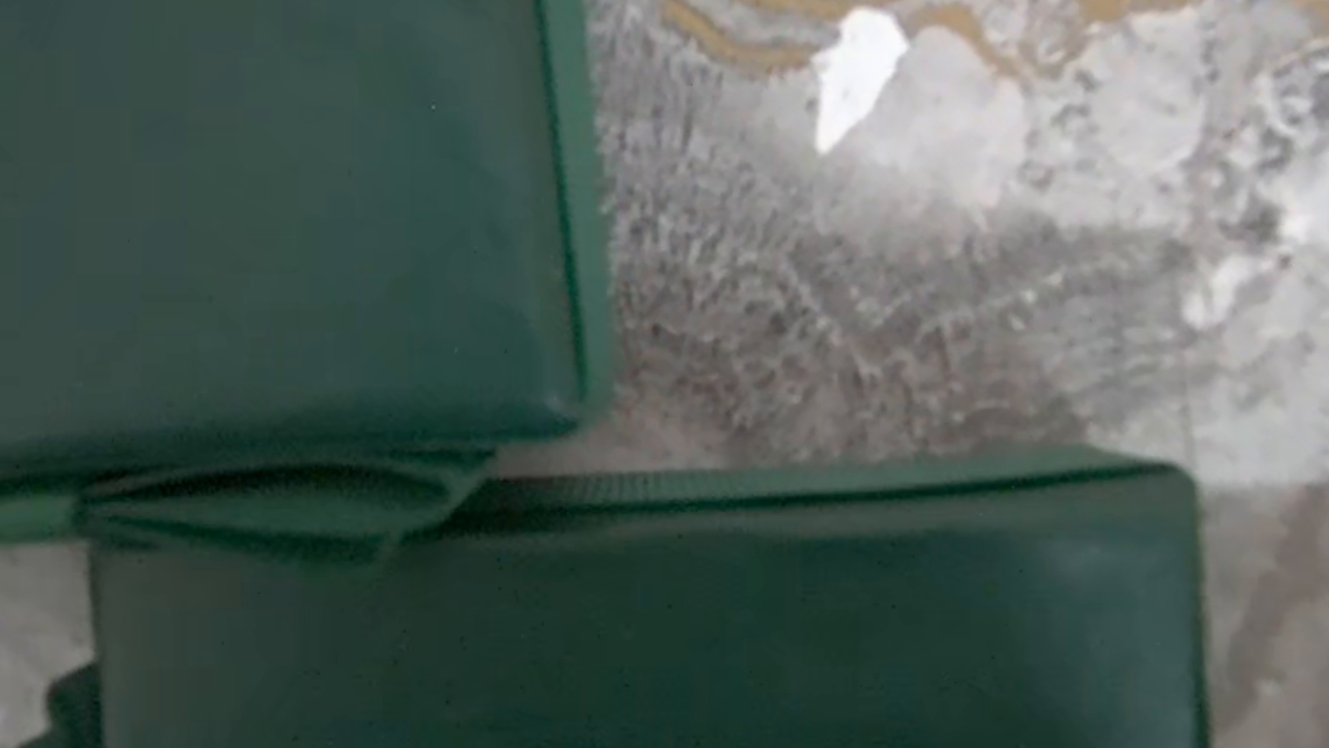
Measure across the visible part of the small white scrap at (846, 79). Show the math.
True size: about 1.2 cm
Opposite edges: (815, 132), (887, 12)
Size in the image = sqrt((887 - 815)^2 + (132 - 12)^2) = 140 px
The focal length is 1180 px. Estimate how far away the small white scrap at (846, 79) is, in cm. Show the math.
Distance from the camera = focal length * true size / size in the image = 1180 * 1.2 / 140 = 10.1 cm
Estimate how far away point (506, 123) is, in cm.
7.3
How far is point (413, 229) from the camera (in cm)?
7.1
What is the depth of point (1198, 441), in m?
0.107
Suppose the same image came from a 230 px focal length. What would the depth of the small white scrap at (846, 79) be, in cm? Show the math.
Distance from the camera = focal length * true size / size in the image = 230 * 1.2 / 140 = 2.0 cm
